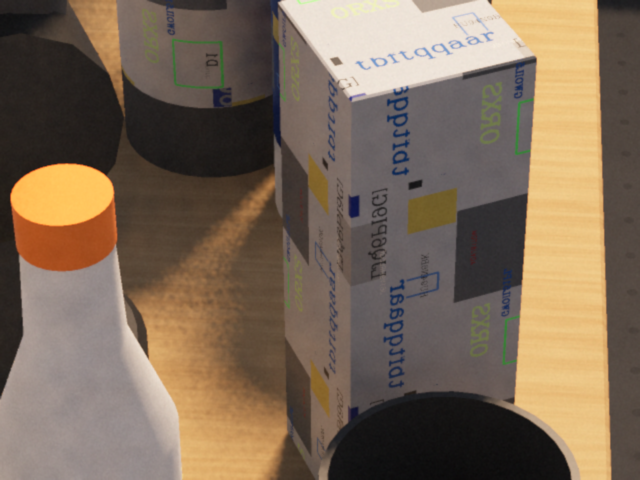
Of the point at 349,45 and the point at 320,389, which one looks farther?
the point at 320,389

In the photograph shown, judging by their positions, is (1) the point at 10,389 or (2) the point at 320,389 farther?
(2) the point at 320,389

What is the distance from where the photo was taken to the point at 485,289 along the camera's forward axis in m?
0.80

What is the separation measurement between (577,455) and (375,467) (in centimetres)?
13.8

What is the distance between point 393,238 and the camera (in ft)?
2.52

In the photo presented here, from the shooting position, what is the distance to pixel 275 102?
0.98m

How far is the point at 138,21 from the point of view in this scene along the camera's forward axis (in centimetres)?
100.2

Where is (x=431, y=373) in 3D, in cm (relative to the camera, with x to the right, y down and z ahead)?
(4.1, 5.0, 81.6)

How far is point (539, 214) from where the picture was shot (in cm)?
101.6

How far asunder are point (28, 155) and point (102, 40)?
14.06 inches

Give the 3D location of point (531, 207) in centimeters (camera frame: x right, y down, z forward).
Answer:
(9.8, -1.5, 102.1)

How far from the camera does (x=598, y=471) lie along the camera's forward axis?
88.3cm

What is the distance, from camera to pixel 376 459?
2.557ft

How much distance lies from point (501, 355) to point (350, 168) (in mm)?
121

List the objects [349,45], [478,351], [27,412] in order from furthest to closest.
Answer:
1. [478,351]
2. [349,45]
3. [27,412]

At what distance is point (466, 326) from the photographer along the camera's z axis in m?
0.81

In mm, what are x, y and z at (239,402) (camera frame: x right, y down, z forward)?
(-34, 68, 916)

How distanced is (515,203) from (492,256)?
23 millimetres

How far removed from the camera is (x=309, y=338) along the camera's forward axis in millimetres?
839

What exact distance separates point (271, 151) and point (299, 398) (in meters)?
0.20

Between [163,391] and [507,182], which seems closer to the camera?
[163,391]

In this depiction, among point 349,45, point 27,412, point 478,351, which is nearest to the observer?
point 27,412

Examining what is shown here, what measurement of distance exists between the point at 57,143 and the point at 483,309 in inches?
6.55
